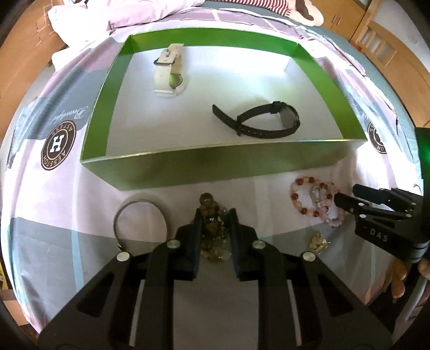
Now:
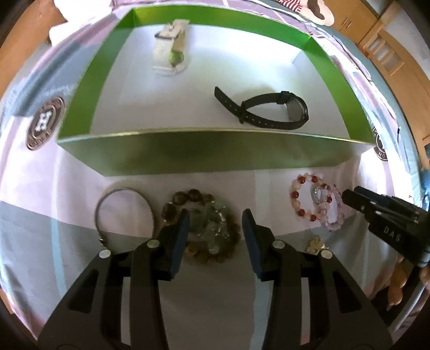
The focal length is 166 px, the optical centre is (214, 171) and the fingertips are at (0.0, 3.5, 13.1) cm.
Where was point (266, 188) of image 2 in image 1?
[265, 192]
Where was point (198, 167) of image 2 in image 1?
[203, 177]
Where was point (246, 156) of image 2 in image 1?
[245, 165]
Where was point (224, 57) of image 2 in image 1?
[219, 74]
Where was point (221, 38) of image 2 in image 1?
[215, 55]
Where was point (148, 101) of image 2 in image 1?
[152, 122]
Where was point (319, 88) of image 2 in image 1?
[310, 93]
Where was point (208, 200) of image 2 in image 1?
[212, 207]
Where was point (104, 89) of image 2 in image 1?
[114, 114]
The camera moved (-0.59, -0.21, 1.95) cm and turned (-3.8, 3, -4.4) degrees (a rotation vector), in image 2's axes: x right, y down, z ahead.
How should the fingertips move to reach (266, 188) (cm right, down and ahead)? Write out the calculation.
Match in image 1: (265, 192)
Lens distortion: small
With the camera's turn undone = (265, 192) rotated by (3.8, -3, 4.4) degrees = (254, 184)
Disparity in x = 254 - 266 = -12 px
Pixels from centre = 254 - 214 = 40 px
Depth = (focal length × move right - pixels from centre × move ahead) / disparity = (166 × (-0.59) - 40 × 1.95) / (-12) = (-97.94 - 78) / (-12) = -175.94 / (-12) = 14.7 cm
Right of the camera ≈ 4.8 cm
Down from the camera ≈ 1.6 cm
Offset = (right, down, depth) - fingertips = (4.8, 1.6, 14.7) - (0.0, 3.5, 13.1) = (4.8, -1.9, 1.6) cm
Would closing now pinch that exact spot? no
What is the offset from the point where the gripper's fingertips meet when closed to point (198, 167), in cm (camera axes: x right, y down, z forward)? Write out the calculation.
Match in image 1: (203, 177)
Lens distortion: small
With the camera's turn undone = (203, 177) rotated by (3.8, -3, 4.4) degrees = (194, 165)
Disparity in x = 194 - 198 = -4 px, too small to triangulate
Depth by eye ≈ 12.8 cm
Right of the camera = (x - centre x) × depth / focal length = (198 - 214) × 12.8 / 166 = -1.2 cm
Down from the camera = (y - centre y) × depth / focal length = (167 - 171) × 12.8 / 166 = -0.3 cm
Offset = (right, down, depth) - fingertips = (-1.2, -0.3, 12.8) - (0.0, 3.5, 13.1) = (-1.2, -3.8, -0.3) cm
Would closing now pinch that exact spot? no
